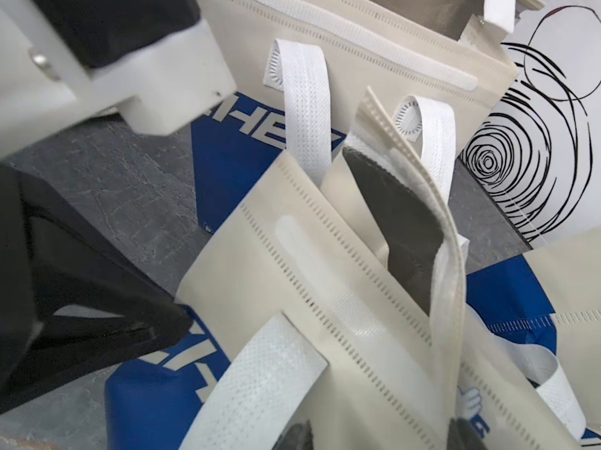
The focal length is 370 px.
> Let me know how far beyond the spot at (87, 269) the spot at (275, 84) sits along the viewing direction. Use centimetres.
11.4
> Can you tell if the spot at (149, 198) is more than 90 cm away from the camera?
no
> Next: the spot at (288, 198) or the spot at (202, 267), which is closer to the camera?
spot at (288, 198)
